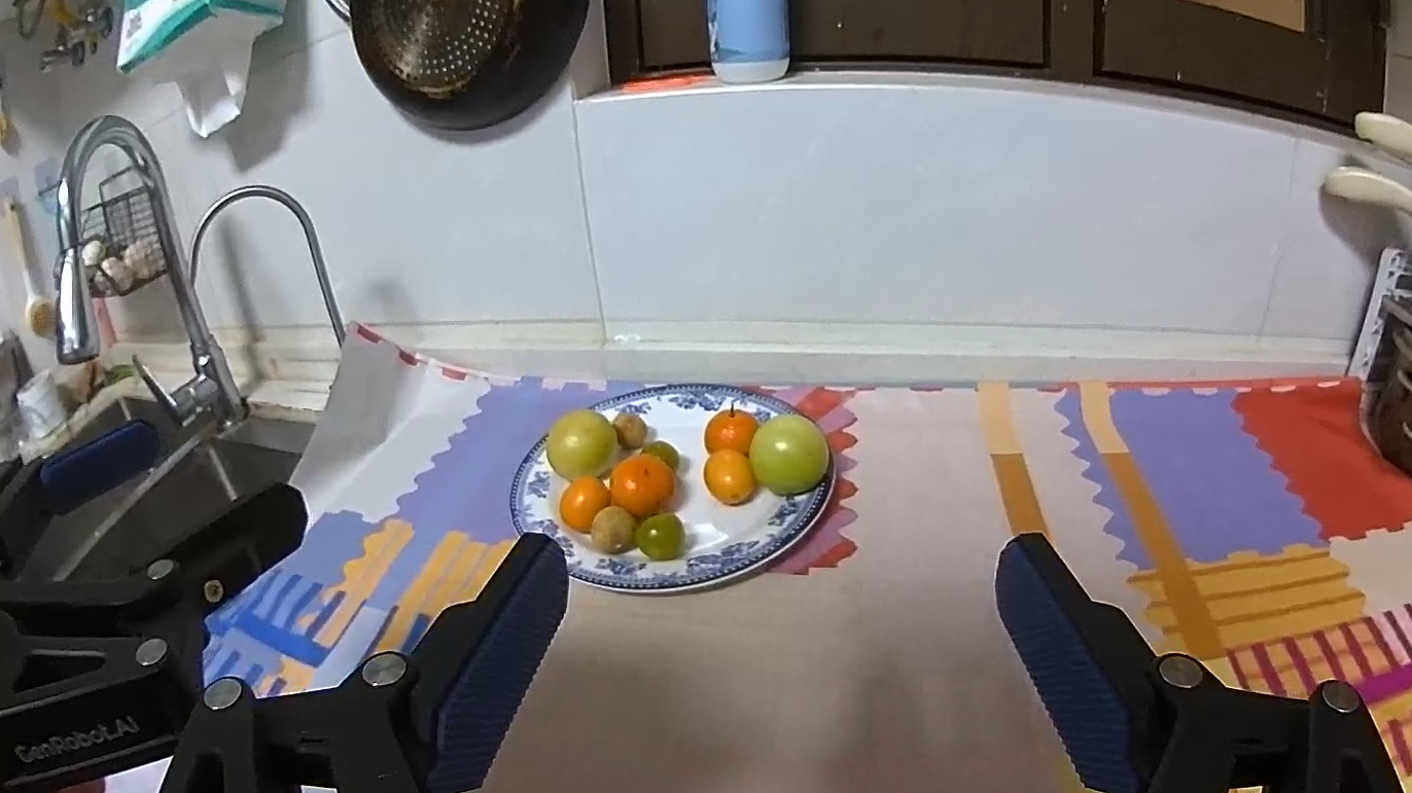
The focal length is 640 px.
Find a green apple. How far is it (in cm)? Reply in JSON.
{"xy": [786, 449], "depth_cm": 38.0}
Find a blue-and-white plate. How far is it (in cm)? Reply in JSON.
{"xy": [730, 542], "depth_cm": 36.1}
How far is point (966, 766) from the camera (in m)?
0.231
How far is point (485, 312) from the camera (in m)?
0.533
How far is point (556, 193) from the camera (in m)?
0.473
